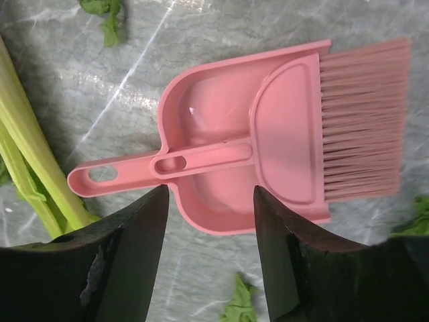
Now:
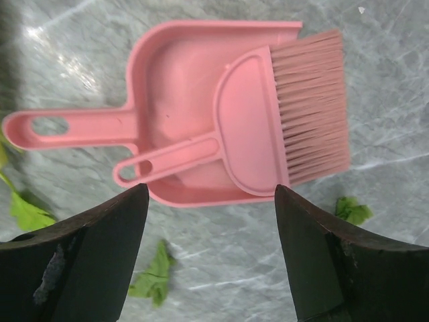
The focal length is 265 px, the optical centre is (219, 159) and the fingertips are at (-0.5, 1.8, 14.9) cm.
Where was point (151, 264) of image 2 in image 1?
[234, 296]
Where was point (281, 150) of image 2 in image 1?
[319, 163]
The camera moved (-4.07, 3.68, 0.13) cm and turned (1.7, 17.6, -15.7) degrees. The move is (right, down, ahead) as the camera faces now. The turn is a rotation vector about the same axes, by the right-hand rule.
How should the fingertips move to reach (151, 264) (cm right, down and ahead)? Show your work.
In image 1: (234, 296)
Lens distortion: small
Corrected for the turn = (234, 296) rotated by (-1.7, -17.6, 15.7) degrees = (109, 301)
Disparity in x = 109 - 151 = -42 px
Pixels from centre = 109 - 219 = -110 px
Depth = (focal length · move right - pixels from centre · move ahead) / disparity = (265 · (-4.07) - (-110) · 0.13) / (-42) = (-1078.55 - (-14.3)) / (-42) = -1064.25 / (-42) = 25.3 cm
Right of the camera = (x - centre x) · depth / focal length = (151 - 219) · 25.3 / 265 = -6.5 cm
Down from the camera = (y - centre y) · depth / focal length = (264 - 159) · 25.3 / 265 = 10.0 cm
Offset = (right, down, depth) - fingertips = (-6.5, 10.0, 25.3) - (-0.5, 1.8, 14.9) = (-6.0, 8.2, 10.4) cm
Would the fingertips close on that exact spot? no
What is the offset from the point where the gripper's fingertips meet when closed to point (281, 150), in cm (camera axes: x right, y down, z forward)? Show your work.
In image 1: (319, 163)
Lens distortion: small
Corrected for the turn = (319, 163) rotated by (-1.7, -17.6, 15.7) degrees = (229, 185)
Disparity in x = 229 - 281 = -52 px
Pixels from centre = 229 - 219 = 10 px
Depth = (focal length · move right - pixels from centre · move ahead) / disparity = (265 · (-4.07) - 10 · 0.13) / (-52) = (-1078.55 - 1.3) / (-52) = -1079.85 / (-52) = 20.8 cm
Right of the camera = (x - centre x) · depth / focal length = (281 - 219) · 20.8 / 265 = 4.9 cm
Down from the camera = (y - centre y) · depth / focal length = (150 - 159) · 20.8 / 265 = -0.7 cm
Offset = (right, down, depth) - fingertips = (4.9, -0.7, 20.8) - (-0.5, 1.8, 14.9) = (5.4, -2.5, 5.9) cm
Would the fingertips close on that exact spot? no
